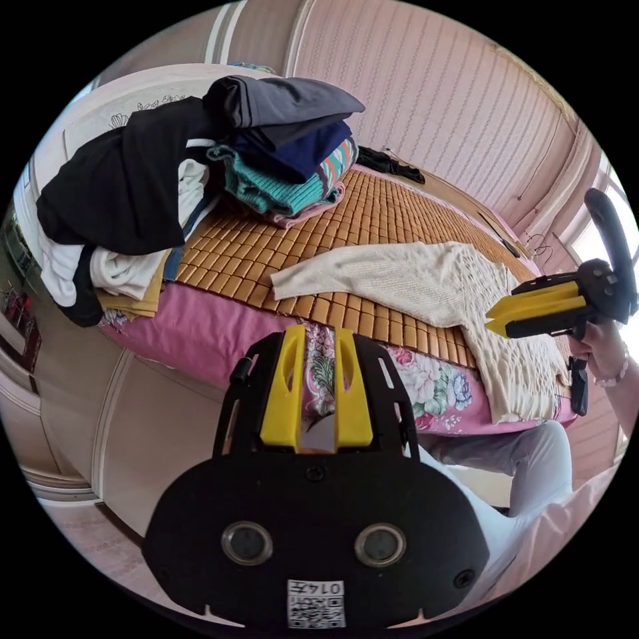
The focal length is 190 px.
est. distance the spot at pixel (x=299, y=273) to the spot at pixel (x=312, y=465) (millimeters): 275
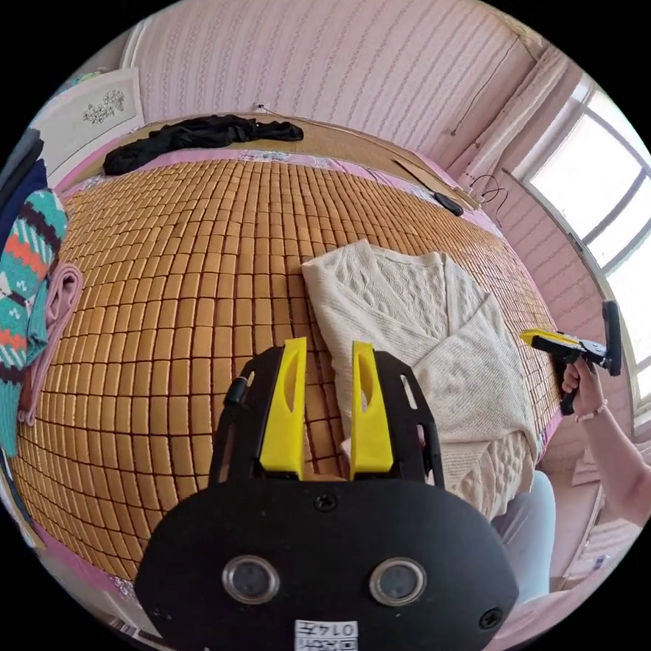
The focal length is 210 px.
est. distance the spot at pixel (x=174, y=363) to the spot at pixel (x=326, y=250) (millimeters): 287
